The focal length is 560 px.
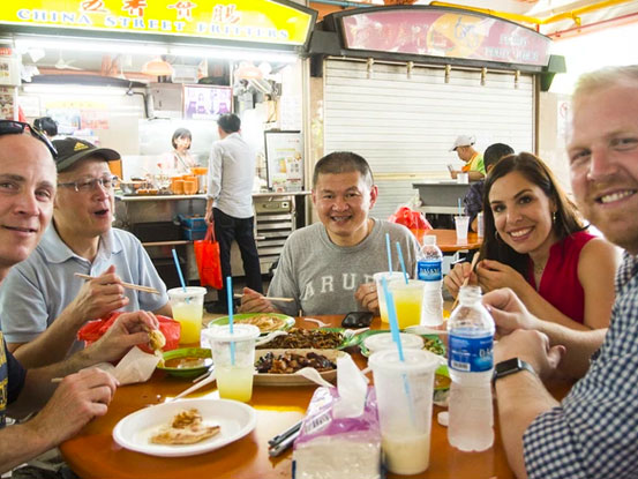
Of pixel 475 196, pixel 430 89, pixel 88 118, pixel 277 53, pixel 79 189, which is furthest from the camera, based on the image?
pixel 88 118

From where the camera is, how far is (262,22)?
23.2 ft

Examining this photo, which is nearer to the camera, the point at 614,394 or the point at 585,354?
the point at 614,394

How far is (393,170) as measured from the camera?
901 centimetres

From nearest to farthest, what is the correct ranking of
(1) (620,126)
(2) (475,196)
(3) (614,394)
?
(3) (614,394)
(1) (620,126)
(2) (475,196)

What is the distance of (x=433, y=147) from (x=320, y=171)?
22.0ft

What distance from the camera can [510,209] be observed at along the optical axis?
2.56 meters

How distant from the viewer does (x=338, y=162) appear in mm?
3016

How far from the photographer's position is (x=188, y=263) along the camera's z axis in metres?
7.50

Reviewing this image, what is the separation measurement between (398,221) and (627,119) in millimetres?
4497

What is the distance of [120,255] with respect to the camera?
267cm

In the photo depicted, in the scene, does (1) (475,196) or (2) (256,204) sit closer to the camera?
(1) (475,196)

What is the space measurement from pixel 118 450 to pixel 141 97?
12.3 metres

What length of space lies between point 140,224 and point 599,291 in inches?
234

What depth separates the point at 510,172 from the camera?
260 centimetres

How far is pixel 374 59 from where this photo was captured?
8371mm

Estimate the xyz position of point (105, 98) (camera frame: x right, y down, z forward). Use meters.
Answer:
(-4.82, -3.18, 12.42)

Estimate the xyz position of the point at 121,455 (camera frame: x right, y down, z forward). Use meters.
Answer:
(-0.48, 0.52, 1.34)

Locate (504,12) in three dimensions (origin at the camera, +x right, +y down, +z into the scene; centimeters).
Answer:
(371, -455, 1122)

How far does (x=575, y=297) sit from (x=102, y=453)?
1.92m

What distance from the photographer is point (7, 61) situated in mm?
6046

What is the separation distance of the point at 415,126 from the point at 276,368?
7891 millimetres

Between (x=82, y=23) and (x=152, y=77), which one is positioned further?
(x=152, y=77)
